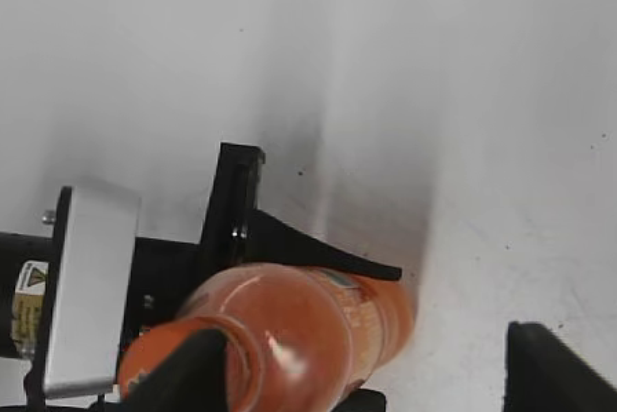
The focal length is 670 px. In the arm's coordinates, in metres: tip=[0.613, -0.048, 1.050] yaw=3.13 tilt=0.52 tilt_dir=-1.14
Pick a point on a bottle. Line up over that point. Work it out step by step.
Bottle: at (309, 346)
Spot straight below the gripper: (470, 301)
Error right in the image ≈ -0.032 m
Error up in the image ≈ -0.002 m
Image right, in the arm's axes = (cos(yaw), sin(yaw)) = (cos(3.13), sin(3.13)) = (-1.000, 0.012)
Image up, in the arm's axes = (-sin(yaw), cos(yaw)) = (-0.012, -1.000)
Move = error right × image right + error up × image up = -0.032 × (-1.000, 0.012) + (-0.002) × (-0.012, -1.000) = (0.032, 0.002) m
New position = tip + move = (0.613, -0.048) + (0.032, 0.002) = (0.645, -0.046) m
Length of the move = √(0.032² + 0.002²) = 0.032 m
Lined up already (within 0.02 m)? 0.032 ≥ 0.02, so no
